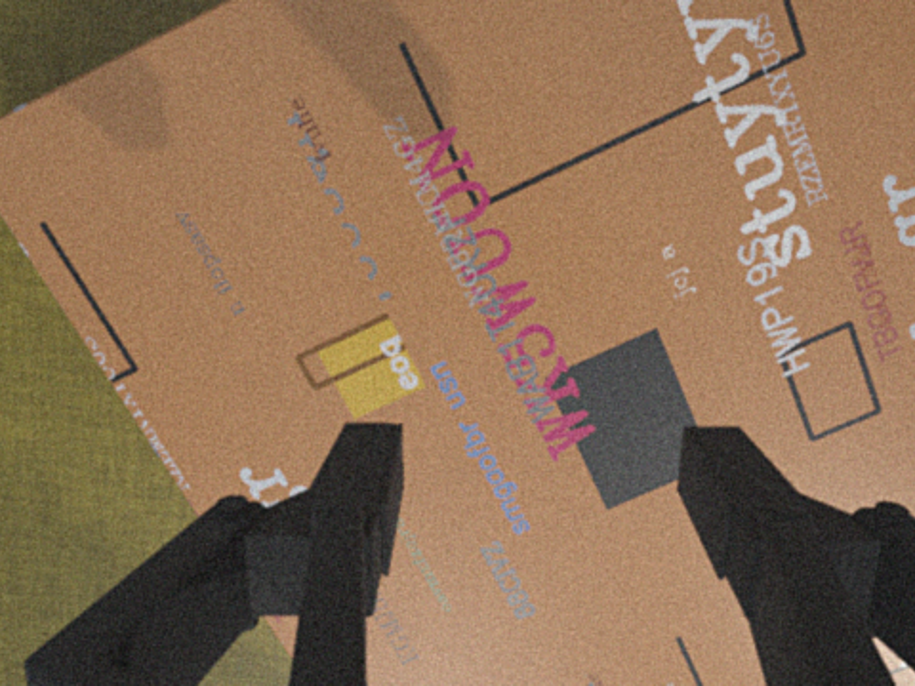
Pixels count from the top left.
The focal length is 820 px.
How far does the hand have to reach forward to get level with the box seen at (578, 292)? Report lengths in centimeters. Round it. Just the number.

6

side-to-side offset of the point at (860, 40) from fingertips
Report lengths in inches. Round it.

right 3

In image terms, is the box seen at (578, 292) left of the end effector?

no

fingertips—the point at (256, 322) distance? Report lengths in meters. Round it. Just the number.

0.09

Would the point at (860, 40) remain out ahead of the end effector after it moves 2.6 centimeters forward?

yes

